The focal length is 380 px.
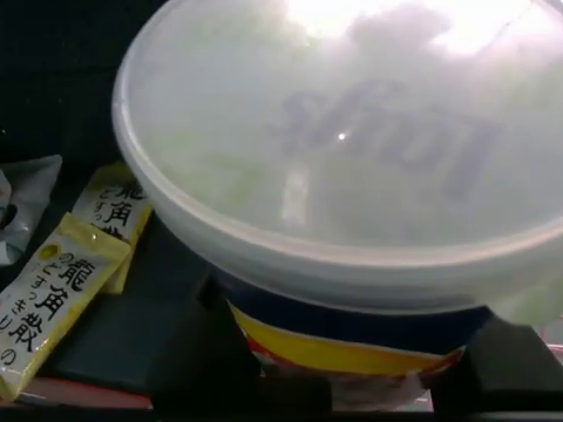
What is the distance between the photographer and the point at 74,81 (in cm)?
46.3

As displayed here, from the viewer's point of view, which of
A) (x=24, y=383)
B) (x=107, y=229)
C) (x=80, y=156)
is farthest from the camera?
(x=80, y=156)

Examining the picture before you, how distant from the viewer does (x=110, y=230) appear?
49.6 centimetres

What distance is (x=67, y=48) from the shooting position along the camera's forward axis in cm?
42.6

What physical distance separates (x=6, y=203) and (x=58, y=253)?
4.86 inches

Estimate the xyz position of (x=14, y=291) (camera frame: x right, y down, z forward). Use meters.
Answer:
(-0.312, 0.095, 0.473)

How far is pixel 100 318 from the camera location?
452 mm

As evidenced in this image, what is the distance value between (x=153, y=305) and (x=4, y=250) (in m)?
0.229

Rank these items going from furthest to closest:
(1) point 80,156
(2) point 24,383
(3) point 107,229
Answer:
1. (1) point 80,156
2. (3) point 107,229
3. (2) point 24,383

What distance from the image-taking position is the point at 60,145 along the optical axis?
1.907 feet

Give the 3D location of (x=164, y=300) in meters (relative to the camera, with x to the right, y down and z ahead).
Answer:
(-0.130, 0.101, 0.442)

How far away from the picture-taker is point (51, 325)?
432 mm

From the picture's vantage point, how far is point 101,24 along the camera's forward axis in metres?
0.390

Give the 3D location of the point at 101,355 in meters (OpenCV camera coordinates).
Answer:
(-0.192, 0.156, 0.426)

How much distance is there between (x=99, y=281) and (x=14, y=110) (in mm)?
277

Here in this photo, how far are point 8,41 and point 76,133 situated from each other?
0.133 metres

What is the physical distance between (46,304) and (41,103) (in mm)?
254

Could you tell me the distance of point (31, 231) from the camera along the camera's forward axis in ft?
1.813

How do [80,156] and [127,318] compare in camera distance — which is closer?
[127,318]

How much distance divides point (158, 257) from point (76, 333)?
11.9 cm

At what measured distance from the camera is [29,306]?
1.497 feet

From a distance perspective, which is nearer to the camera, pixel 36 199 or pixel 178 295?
pixel 178 295
